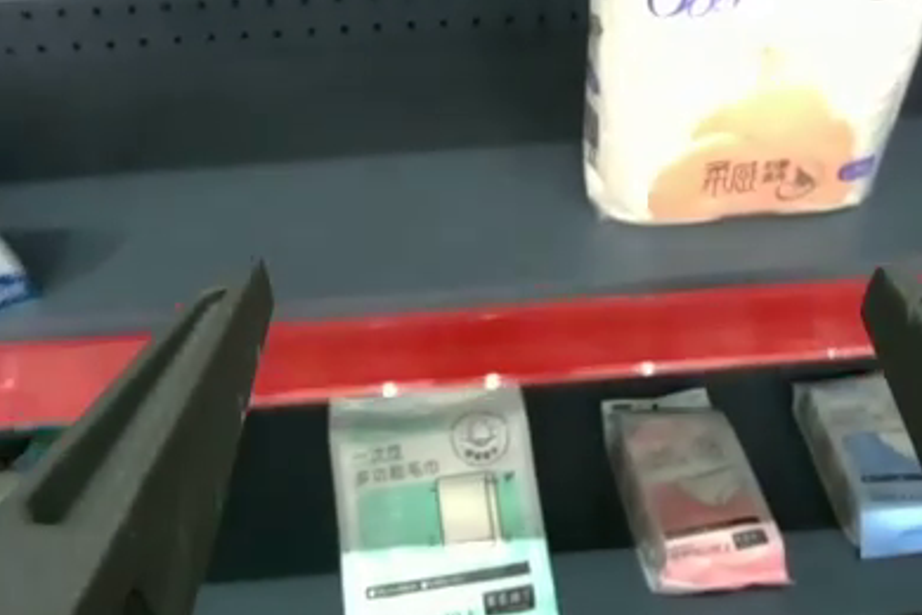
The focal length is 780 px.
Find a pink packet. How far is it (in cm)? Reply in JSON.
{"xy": [708, 535], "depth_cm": 68.8}
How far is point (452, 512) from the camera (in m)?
0.680
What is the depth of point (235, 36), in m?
0.590
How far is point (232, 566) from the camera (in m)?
0.744
